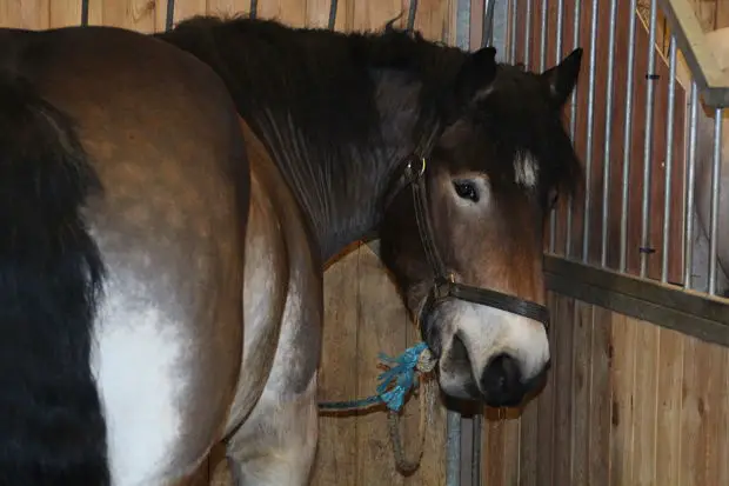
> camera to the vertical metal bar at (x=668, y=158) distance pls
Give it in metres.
Its depth is about 3.00 metres.
